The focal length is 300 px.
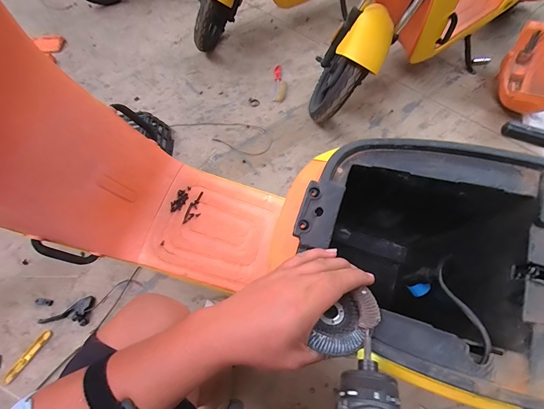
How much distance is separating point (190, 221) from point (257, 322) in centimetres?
49.7

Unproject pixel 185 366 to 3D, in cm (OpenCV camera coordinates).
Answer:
(-7.7, 14.4, 26.7)

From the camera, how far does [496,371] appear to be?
0.273 meters

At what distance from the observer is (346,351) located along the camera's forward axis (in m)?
0.280

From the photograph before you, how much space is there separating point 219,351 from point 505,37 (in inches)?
80.10

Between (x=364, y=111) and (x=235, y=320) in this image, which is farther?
(x=364, y=111)

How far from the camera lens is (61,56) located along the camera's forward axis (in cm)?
133.7

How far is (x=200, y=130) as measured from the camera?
1.235m

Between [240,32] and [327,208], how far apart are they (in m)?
1.635

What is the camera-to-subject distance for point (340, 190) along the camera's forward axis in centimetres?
35.7

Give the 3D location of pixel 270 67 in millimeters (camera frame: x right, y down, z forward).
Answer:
(-9, -685, 1503)

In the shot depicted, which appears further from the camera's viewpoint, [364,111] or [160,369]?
[364,111]

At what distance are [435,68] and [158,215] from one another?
1.403 meters

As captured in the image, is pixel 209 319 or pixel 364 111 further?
pixel 364 111

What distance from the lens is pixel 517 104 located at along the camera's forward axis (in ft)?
3.581

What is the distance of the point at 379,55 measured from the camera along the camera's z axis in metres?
0.978

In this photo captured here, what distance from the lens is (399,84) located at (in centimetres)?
137.5

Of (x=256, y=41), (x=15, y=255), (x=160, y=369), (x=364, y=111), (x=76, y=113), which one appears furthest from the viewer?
(x=256, y=41)

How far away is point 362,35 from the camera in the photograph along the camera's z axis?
0.963m

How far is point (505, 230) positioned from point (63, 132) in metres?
0.683

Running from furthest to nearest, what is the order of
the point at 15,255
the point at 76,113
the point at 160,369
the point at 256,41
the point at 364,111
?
the point at 256,41
the point at 364,111
the point at 15,255
the point at 76,113
the point at 160,369

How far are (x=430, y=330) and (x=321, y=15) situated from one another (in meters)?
1.887

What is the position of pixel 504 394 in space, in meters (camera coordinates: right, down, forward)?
(0.199, 0.162, 0.256)
